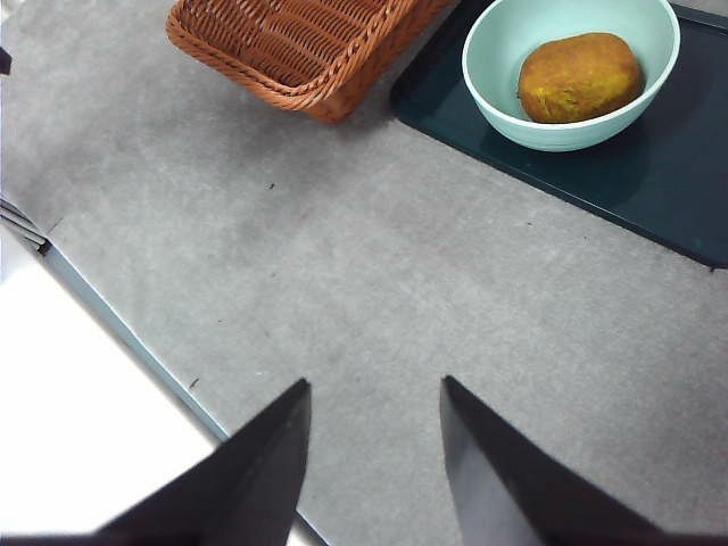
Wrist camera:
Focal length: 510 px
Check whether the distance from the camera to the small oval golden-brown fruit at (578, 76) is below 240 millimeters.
no
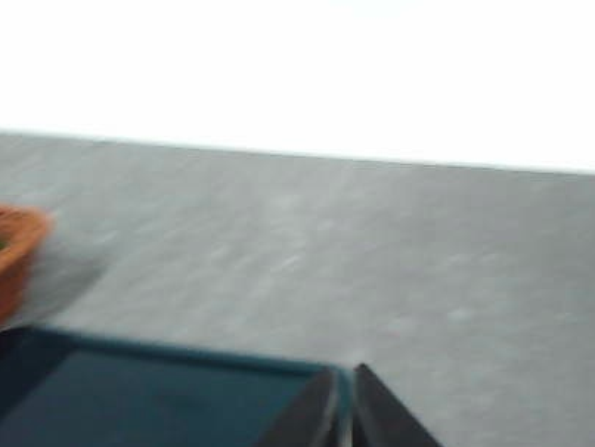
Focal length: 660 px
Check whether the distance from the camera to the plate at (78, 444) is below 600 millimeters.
yes
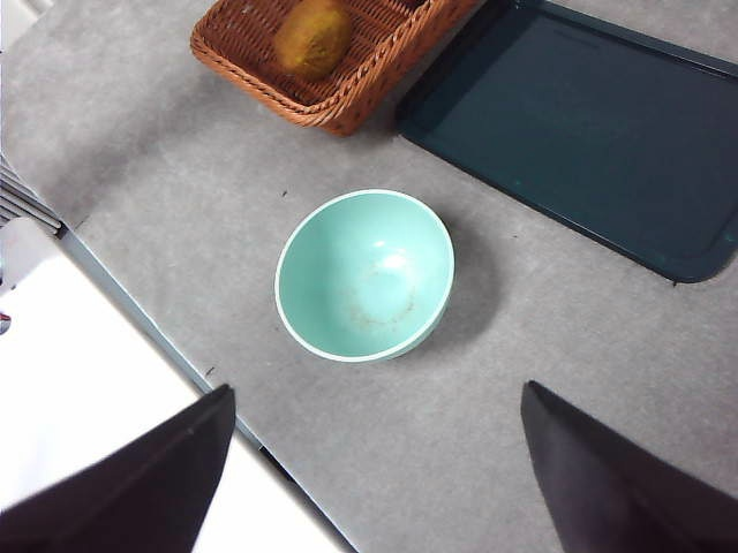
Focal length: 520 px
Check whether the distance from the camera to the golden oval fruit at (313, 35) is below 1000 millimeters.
yes
